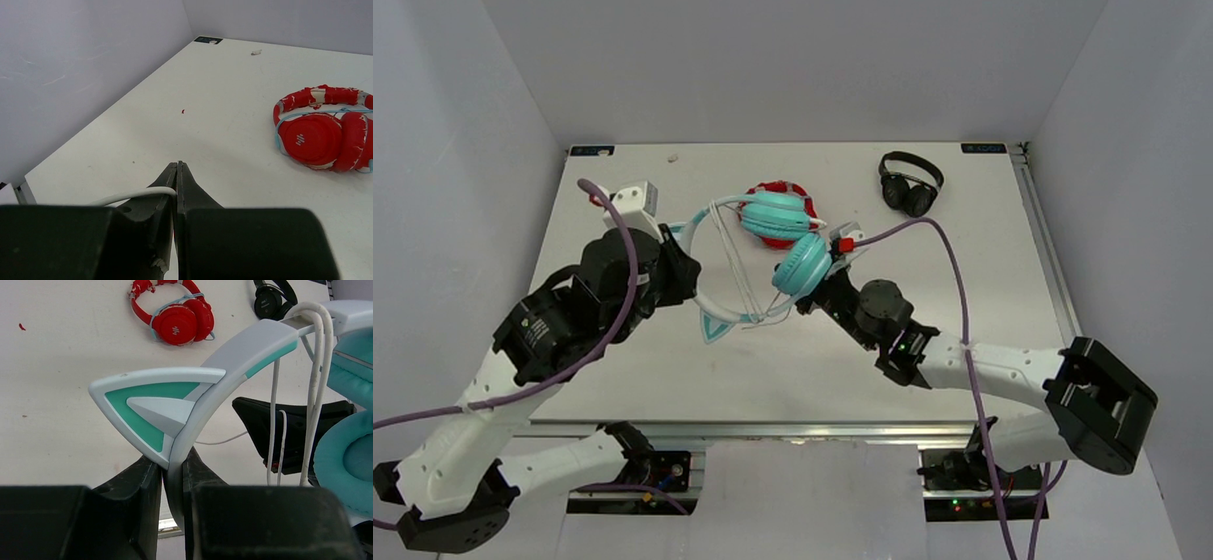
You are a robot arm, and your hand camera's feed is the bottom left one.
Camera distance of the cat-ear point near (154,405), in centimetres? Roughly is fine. 9 cm from the camera.
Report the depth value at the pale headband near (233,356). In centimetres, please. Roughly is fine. Around 9 cm.
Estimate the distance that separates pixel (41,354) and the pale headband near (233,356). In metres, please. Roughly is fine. Roughly 0.45 m.
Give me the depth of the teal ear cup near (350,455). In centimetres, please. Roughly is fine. Maybe 17 cm.
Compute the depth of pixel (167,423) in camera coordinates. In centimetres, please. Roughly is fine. The camera is 10 cm from pixel (167,423).
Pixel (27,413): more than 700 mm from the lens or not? nope
